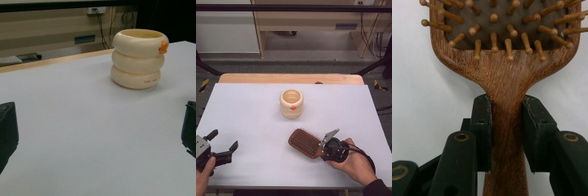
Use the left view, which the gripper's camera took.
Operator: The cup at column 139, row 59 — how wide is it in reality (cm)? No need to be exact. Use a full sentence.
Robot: Edge to edge, the cup at column 139, row 59 spans 9 cm.
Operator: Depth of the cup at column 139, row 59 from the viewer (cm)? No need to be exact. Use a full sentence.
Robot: The distance from the camera to the cup at column 139, row 59 is 32 cm.
